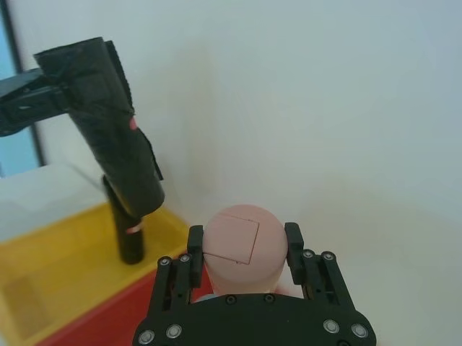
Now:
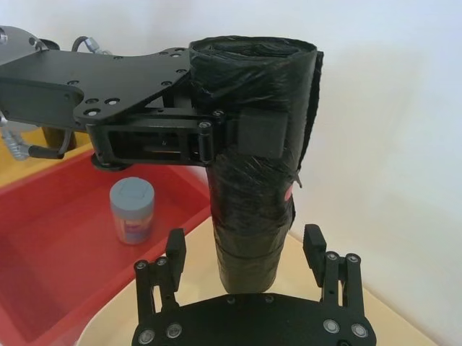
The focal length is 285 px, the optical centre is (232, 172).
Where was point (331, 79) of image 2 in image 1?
[408, 195]
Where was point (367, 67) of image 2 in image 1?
[448, 183]
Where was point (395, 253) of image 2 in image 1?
out of view
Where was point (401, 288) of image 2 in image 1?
out of view
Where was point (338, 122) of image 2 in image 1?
[423, 235]
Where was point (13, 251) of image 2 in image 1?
out of view
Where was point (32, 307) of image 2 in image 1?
out of view
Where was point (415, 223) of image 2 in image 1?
out of view
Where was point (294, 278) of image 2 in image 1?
out of view
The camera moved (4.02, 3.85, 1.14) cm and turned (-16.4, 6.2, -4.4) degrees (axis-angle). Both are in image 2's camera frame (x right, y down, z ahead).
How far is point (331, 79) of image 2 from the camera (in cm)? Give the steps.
Same point in image 1: (408, 195)
Lens distortion: small
Without the rotation = (408, 195) rotated by (16.4, -6.2, 4.4) degrees = (370, 125)
Shift in y = 125 − 79 = 46 px
Pixels from centre = 125 − 172 = -47 px
Depth = (focal length × move down − pixels from centre × move ahead) / shift = (285 × 3.85 − (-47) × 1.14) / 46 = (1097.25 − (-53.58)) / 46 = 1150.83 / 46 = 25.0 cm
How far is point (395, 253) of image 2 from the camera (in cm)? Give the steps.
Same point in image 1: out of view, so can't triangulate
Depth ≈ 27.8 cm
